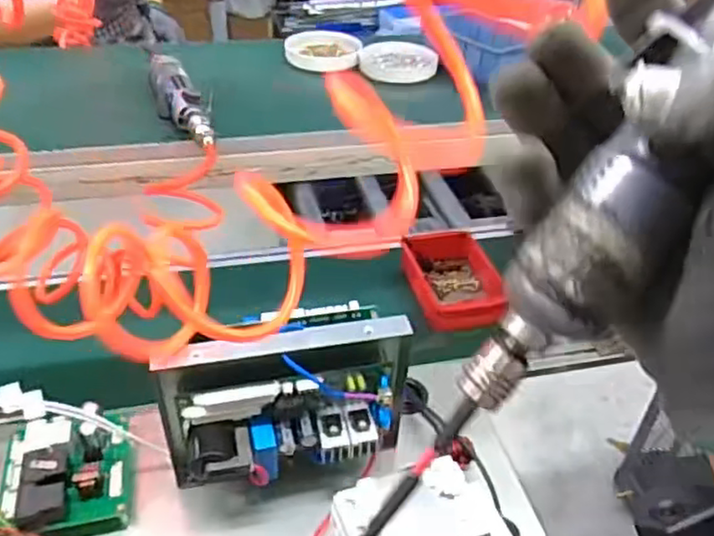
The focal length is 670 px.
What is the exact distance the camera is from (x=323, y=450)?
1.597ft

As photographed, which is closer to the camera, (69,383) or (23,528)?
(23,528)

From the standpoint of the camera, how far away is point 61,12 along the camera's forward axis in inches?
43.24

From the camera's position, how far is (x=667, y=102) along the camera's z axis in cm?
20.0

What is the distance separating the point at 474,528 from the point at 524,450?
1.878 feet

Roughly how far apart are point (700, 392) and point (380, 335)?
265mm

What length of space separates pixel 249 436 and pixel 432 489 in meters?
0.148

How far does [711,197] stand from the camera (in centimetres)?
20.8

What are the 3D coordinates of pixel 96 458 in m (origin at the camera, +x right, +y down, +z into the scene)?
(-0.200, 0.146, 0.515)

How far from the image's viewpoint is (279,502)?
0.541 metres

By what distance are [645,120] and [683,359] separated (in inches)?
3.22

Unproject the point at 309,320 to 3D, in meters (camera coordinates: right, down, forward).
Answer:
(-0.035, 0.038, 0.492)

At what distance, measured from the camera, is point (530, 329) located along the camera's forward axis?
23.5 cm

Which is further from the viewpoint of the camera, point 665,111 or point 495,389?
point 495,389

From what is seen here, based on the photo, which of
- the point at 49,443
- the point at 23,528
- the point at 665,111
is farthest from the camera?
the point at 49,443

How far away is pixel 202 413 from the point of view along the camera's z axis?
46.7 cm

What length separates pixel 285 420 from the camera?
0.492 meters

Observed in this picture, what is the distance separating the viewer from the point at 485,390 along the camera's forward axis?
0.782ft

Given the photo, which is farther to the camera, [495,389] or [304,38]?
[304,38]

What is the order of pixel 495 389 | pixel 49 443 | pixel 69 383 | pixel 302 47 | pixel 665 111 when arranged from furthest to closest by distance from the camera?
1. pixel 69 383
2. pixel 302 47
3. pixel 49 443
4. pixel 495 389
5. pixel 665 111

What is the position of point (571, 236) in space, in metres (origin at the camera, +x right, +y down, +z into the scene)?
(0.070, -0.010, 0.220)

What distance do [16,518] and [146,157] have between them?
377 millimetres

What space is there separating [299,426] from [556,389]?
522mm
